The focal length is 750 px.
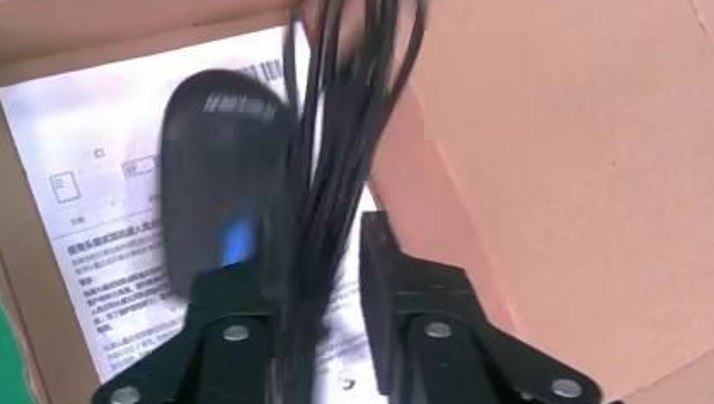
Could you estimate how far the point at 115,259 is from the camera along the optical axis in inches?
11.68

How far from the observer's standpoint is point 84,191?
299 mm

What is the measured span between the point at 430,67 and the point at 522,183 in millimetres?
63

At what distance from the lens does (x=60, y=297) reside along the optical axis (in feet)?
0.926

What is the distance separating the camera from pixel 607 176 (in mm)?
349

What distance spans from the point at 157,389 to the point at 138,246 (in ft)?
0.707

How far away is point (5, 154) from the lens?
0.289 m

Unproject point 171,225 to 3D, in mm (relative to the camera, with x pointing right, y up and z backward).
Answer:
(-78, -10, -303)

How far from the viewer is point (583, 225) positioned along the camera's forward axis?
33.6 cm

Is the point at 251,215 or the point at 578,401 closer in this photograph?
the point at 578,401

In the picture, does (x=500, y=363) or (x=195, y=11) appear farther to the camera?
(x=195, y=11)

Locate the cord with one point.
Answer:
(345, 103)

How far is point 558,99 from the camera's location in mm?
349

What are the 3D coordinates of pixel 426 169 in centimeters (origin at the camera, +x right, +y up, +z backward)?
(2.9, 1.4, -32.4)

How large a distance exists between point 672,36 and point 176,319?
0.928 feet

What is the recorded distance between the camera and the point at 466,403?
0.314 ft

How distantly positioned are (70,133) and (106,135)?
15 mm

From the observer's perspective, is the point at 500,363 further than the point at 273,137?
No
